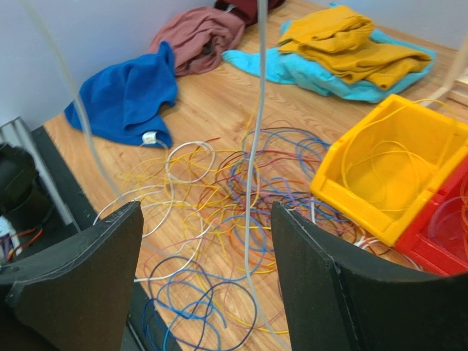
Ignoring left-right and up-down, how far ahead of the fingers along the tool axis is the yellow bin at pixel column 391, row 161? 23 centimeters
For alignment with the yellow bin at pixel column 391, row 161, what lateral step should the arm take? right 27 centimeters
